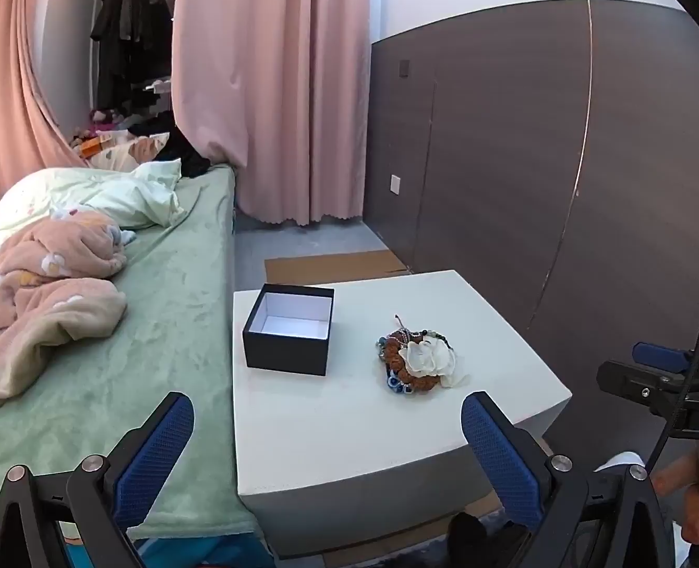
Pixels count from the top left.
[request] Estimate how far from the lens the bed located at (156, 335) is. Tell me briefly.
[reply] 16.3 inches.
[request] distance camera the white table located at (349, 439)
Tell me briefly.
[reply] Approximately 12.2 inches.
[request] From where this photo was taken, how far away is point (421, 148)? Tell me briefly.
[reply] Roughly 51.3 inches from the viewpoint.
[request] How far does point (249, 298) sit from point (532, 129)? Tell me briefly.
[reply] Straight line: 33.5 inches.
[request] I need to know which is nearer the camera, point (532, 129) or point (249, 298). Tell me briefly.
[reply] point (249, 298)
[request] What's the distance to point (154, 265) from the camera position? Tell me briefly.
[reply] 23.6 inches, roughly.
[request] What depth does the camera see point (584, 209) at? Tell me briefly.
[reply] About 24.1 inches.
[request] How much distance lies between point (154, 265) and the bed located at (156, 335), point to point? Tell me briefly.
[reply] That's roughly 10.0 inches.
